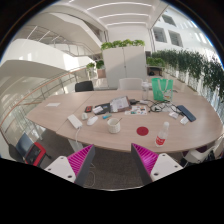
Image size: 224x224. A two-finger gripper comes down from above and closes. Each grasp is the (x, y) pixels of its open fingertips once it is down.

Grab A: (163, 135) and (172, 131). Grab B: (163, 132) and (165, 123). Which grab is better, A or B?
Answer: B

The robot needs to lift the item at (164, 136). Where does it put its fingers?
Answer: [[161, 129], [169, 127]]

